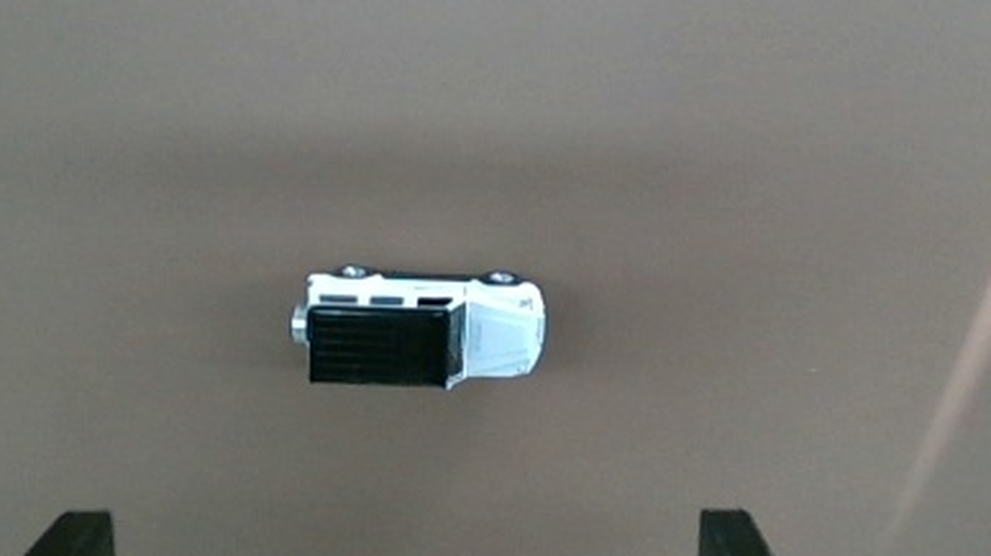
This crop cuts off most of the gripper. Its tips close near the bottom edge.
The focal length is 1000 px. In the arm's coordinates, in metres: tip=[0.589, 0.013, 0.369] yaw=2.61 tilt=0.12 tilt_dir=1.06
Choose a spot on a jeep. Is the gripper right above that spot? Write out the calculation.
Jeep: pixel (421, 326)
Where the gripper would land: (450, 129)
Gap right in the image: about -0.016 m
Gap up in the image: about -0.092 m
Image right, in the arm's axes = (cos(yaw), sin(yaw)) = (cos(2.61), sin(2.61)) = (-0.862, 0.507)
Image up, in the arm's axes = (-sin(yaw), cos(yaw)) = (-0.507, -0.862)
Move = gap right * image right + gap up * image up = -0.016 * (-0.862, 0.507) + (-0.092) * (-0.507, -0.862) = (0.060, 0.071) m
Target = tip + move = (0.589, 0.013) + (0.060, 0.071) = (0.649, 0.084) m
Distance to move = sqrt(0.060^2 + 0.071^2) = 0.093 m
Lined up (within 0.02 m)? 0.093 >= 0.02, so no
